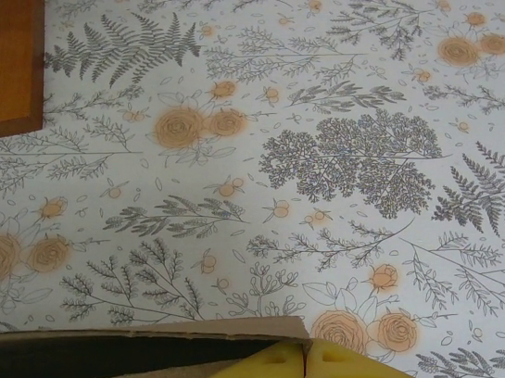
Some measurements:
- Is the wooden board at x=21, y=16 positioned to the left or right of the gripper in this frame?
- Left, no doubt.
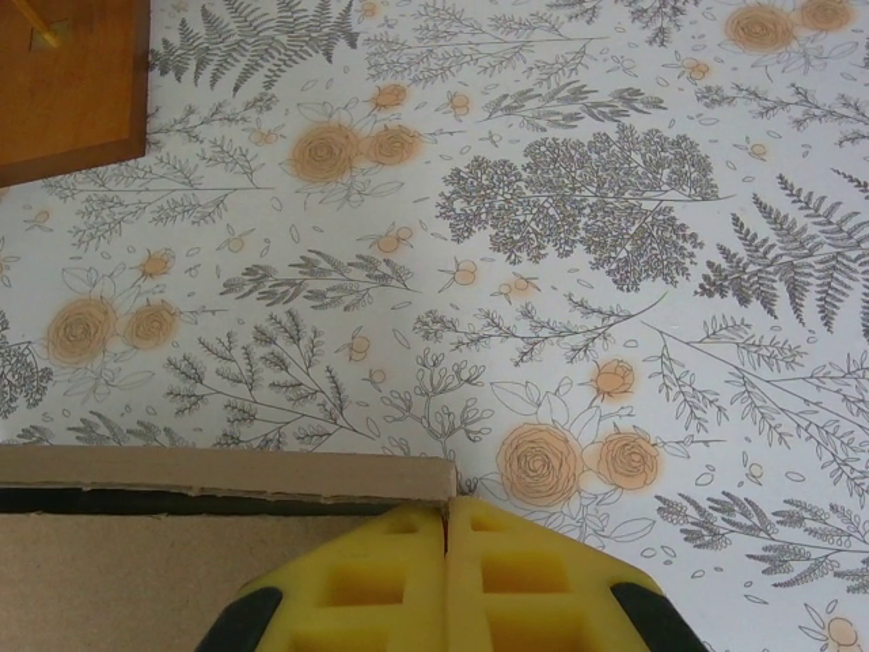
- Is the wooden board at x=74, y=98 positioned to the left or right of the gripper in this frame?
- Left, no doubt.
